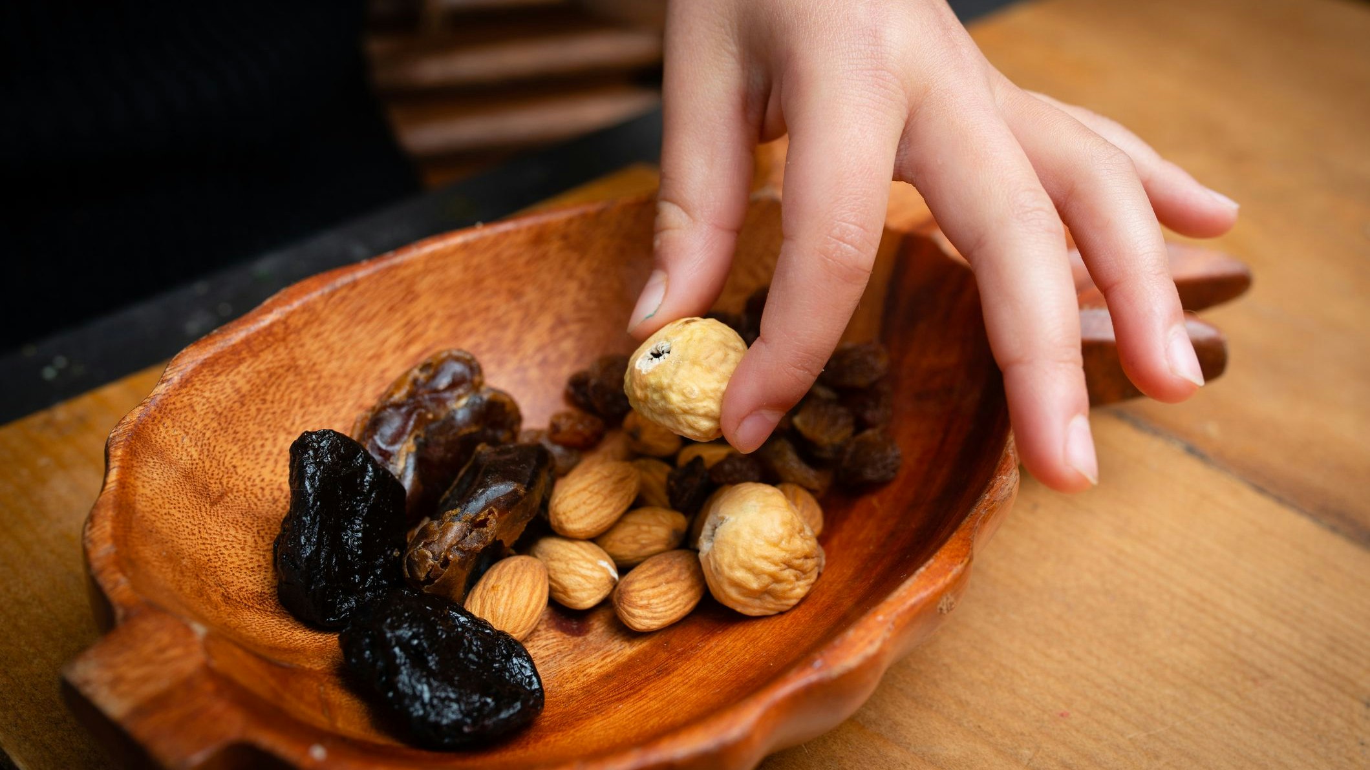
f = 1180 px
Is the dried prune located at x=440, y=670's width under 0.06 metres? Return a boolean.

True

How far should the jaws open to grab the almond located at x=576, y=570?

0.015 metres

which one is more distant the almond located at x=576, y=570 or the dried prune located at x=440, y=670

The almond

